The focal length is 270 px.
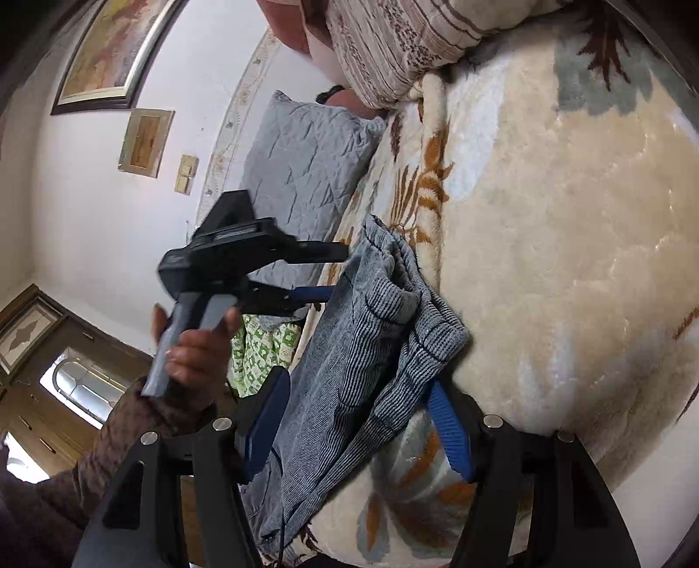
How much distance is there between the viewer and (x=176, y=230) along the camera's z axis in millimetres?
1017

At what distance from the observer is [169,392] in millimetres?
174

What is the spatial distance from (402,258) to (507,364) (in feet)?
0.30

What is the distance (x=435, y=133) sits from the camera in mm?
167

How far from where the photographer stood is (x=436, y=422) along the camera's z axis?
0.316 feet

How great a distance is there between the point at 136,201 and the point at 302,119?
0.96m

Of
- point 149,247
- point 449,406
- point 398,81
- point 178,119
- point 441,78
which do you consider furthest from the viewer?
point 149,247

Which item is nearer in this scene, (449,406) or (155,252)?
(449,406)

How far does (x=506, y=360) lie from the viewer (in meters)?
0.09

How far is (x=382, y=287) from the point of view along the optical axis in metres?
0.12

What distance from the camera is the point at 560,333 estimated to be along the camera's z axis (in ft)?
0.23

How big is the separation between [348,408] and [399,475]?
0.05 m

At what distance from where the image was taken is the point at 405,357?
4.72 inches

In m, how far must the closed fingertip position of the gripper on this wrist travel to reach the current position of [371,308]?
0.03

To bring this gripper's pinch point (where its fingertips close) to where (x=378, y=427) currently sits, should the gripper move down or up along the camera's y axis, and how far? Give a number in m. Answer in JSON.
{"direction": "down", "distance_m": 0.032}

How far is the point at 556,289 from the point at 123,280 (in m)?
1.71

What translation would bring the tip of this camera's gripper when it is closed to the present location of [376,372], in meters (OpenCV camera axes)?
(0.010, 0.000, 0.002)

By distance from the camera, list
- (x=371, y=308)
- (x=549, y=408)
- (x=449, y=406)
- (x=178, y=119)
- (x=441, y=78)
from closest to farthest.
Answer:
(x=549, y=408) < (x=449, y=406) < (x=371, y=308) < (x=441, y=78) < (x=178, y=119)

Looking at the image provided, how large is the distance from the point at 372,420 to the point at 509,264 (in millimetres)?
100

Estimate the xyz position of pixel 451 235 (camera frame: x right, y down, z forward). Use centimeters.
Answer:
(5.0, -3.3, 12.9)

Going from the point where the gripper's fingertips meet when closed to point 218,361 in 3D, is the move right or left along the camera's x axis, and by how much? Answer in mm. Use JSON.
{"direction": "left", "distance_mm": 118}

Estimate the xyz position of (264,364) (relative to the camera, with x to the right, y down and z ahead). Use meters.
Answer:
(-0.282, 0.205, 0.803)

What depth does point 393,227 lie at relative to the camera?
0.765 feet

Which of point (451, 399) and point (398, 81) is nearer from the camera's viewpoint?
point (451, 399)

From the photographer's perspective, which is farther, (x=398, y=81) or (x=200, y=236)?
(x=398, y=81)

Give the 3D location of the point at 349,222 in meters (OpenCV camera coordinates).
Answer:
(-0.009, -0.158, 0.540)

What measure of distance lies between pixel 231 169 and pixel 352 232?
0.78 m
